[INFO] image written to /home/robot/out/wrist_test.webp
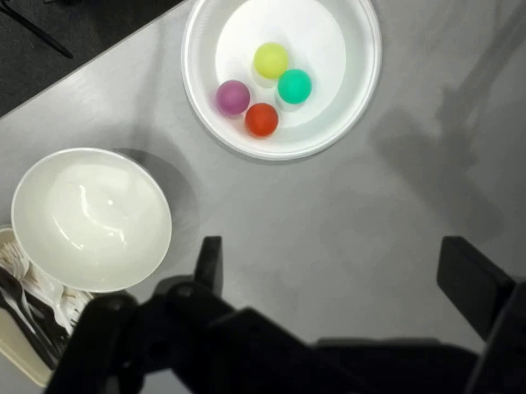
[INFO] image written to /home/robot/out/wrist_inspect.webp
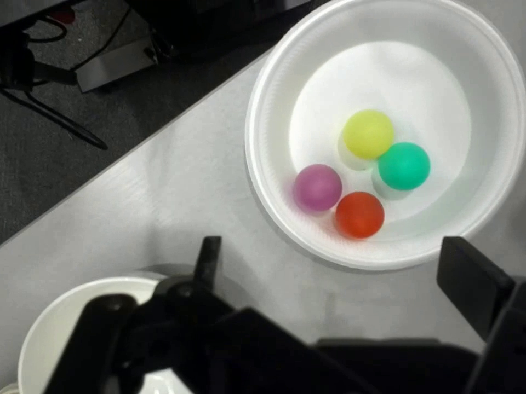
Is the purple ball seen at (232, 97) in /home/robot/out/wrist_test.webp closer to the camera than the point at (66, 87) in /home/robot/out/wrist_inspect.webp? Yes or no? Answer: Yes.
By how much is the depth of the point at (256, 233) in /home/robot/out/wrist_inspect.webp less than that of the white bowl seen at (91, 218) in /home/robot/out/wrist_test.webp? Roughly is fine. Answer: 14 cm.
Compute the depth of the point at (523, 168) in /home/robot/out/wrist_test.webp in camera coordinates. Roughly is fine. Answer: ~54 cm.
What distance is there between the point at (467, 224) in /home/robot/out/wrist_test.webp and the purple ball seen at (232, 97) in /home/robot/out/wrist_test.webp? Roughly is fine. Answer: ~37 cm.
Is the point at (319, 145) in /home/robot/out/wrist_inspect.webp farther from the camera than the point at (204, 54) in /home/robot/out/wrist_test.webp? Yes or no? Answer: No.
